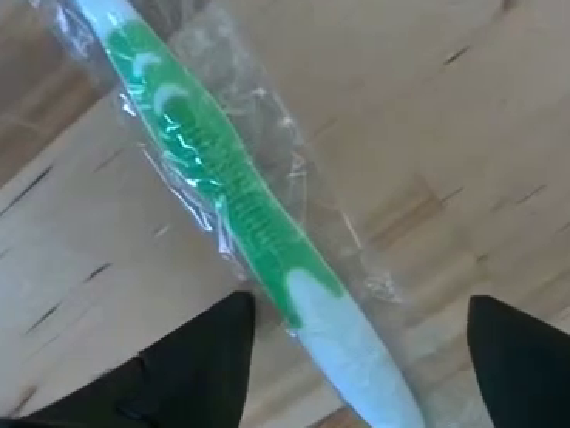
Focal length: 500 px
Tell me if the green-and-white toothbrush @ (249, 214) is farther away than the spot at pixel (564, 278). No
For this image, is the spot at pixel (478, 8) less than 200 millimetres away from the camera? Yes
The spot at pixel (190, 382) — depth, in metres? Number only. 0.067
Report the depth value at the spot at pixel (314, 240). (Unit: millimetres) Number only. 92
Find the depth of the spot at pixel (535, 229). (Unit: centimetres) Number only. 9.5
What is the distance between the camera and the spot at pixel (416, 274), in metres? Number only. 0.098
